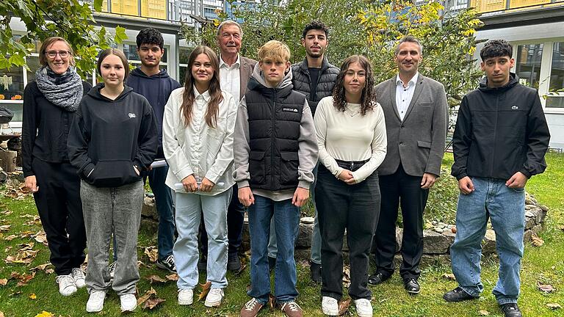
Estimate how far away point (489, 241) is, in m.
4.777
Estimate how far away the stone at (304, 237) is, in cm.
468.0
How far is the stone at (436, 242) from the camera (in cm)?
468.0
